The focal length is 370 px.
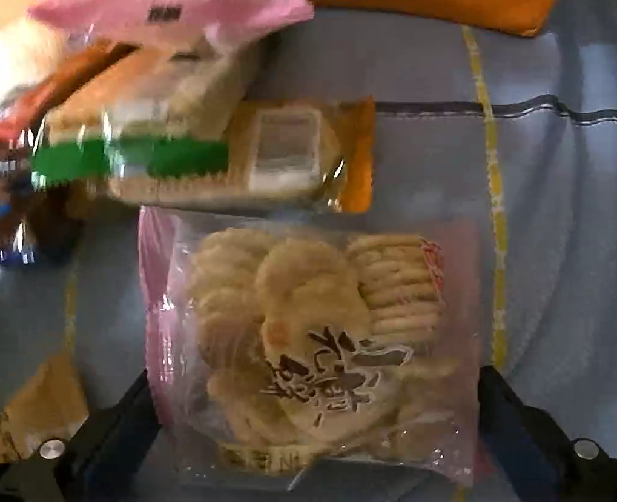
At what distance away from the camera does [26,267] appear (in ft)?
0.401

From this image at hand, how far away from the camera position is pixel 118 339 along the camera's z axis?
0.376 feet

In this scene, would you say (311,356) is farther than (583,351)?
No

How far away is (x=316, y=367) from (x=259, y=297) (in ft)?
0.069

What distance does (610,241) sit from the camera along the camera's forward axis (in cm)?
11.8

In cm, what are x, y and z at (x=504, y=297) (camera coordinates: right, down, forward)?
(6.6, 1.5, 11.3)

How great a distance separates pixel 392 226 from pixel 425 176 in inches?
0.94

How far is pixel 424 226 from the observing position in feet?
0.400

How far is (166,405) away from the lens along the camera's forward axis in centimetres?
8.8

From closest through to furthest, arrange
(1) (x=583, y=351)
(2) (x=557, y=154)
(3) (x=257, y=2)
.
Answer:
(3) (x=257, y=2) < (1) (x=583, y=351) < (2) (x=557, y=154)

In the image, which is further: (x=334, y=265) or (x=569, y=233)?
(x=569, y=233)

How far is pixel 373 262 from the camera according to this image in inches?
3.61

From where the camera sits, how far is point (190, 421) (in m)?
0.088

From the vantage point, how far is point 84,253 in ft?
0.404

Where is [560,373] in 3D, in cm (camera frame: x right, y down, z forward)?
(8.9, 4.3, 10.4)

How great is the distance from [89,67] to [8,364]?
12.1 cm

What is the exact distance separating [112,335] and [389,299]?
0.307 ft

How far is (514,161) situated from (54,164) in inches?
6.10

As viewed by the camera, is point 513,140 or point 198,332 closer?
point 198,332

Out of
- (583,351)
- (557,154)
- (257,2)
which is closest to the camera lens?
(257,2)

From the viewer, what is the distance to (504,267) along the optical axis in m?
0.116

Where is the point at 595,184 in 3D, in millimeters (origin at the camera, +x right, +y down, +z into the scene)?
(124, -30, 125)

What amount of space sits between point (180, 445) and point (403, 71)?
0.524ft
